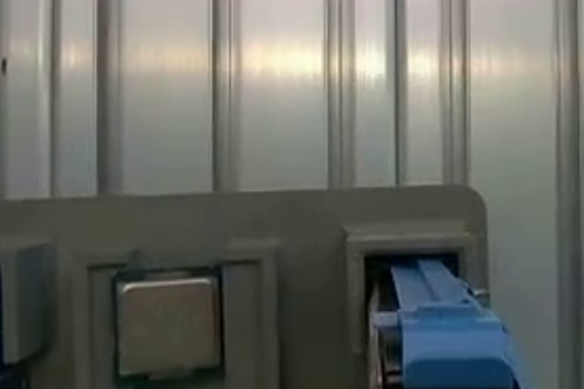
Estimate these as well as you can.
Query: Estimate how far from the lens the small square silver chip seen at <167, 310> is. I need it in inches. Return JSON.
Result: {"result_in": 10.6}
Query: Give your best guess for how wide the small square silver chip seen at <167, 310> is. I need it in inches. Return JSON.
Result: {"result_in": 1.2}
